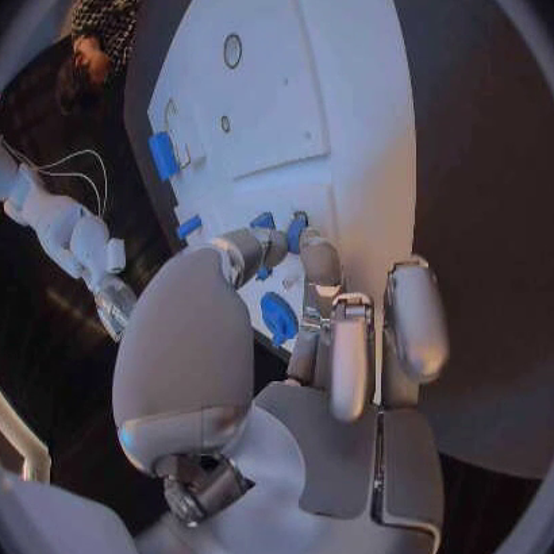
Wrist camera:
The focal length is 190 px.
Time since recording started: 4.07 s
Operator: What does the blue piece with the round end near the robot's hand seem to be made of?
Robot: It seems to be made of plastic.
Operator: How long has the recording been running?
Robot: 4.07 s
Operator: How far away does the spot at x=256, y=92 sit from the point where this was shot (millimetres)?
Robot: 104
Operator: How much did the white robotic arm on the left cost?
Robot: The photo can't tell that
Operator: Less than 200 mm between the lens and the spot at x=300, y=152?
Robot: yes
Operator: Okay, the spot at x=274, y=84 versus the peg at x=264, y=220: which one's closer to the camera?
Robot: spot at x=274, y=84
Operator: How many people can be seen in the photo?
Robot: One, partly in view
